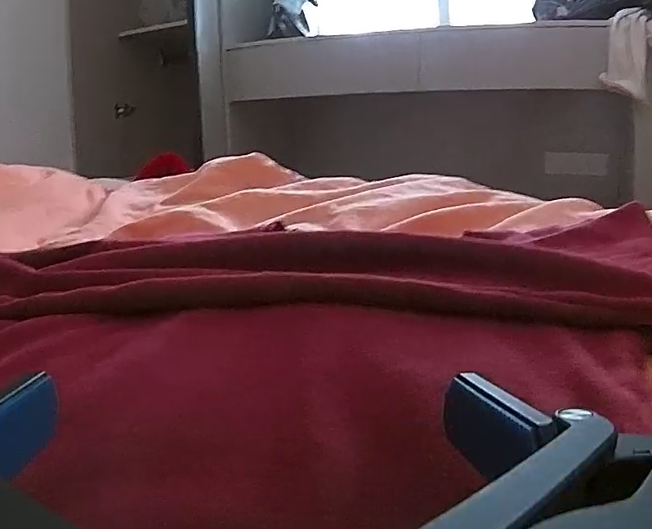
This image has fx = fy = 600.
Q1. Kindly provide the distance between the surface at (x=184, y=387) and the surface at (x=228, y=25). Tell me briefly.
A1. Roughly 2.00m.

Q2. depth from camera for the surface at (x=222, y=34)
Tell me briefly.
A2. Its depth is about 1.95m.

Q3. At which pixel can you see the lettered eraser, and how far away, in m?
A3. I don't see the lettered eraser anywhere in the frame.

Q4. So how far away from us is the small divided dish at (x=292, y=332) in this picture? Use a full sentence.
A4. I can't answer that: there isn't a small divided dish in the photo.

